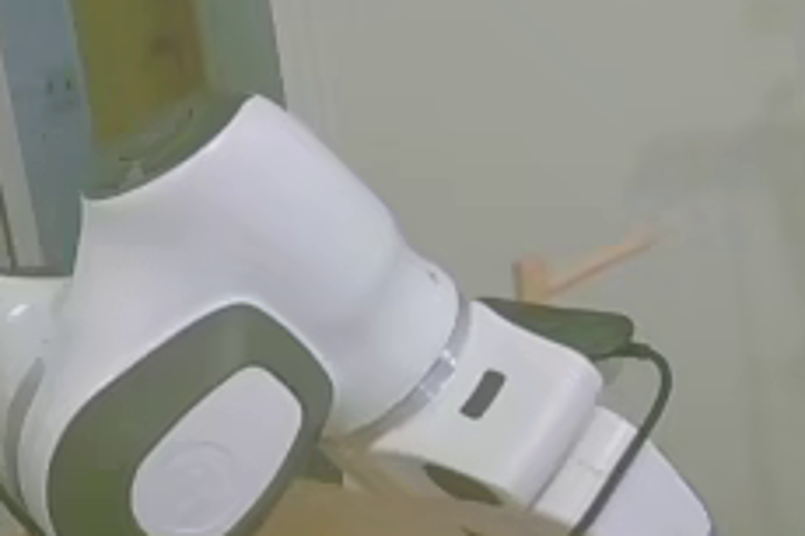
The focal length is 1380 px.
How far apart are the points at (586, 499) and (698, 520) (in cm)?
5.5
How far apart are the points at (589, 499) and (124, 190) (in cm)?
20.4
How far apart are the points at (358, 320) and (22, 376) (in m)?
0.127
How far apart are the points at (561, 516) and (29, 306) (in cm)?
22.9
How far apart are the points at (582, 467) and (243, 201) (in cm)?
16.2
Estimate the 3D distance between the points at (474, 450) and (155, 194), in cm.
15.0
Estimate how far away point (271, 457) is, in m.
0.488
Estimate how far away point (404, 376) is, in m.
0.526
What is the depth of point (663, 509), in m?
0.530
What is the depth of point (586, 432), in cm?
52.6
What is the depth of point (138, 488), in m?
0.469
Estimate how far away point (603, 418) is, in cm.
52.7
